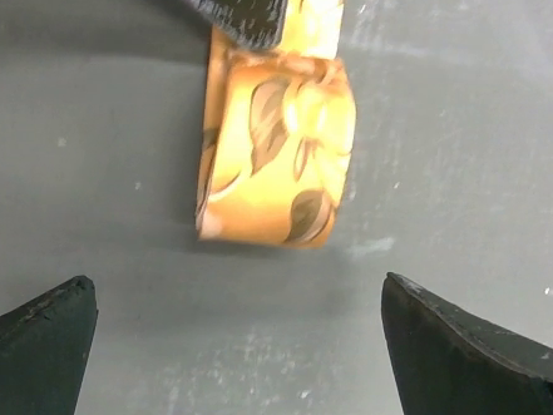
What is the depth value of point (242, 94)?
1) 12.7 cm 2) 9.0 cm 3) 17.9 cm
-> 1)
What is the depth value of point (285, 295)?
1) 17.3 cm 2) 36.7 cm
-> 1)
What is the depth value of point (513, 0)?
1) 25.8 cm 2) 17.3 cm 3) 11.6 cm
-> 2)
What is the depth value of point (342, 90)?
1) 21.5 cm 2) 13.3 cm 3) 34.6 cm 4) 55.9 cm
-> 2)
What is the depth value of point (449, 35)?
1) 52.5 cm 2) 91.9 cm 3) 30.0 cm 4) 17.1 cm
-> 4)
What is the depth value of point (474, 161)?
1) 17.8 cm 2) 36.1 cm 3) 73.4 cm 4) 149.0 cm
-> 1)
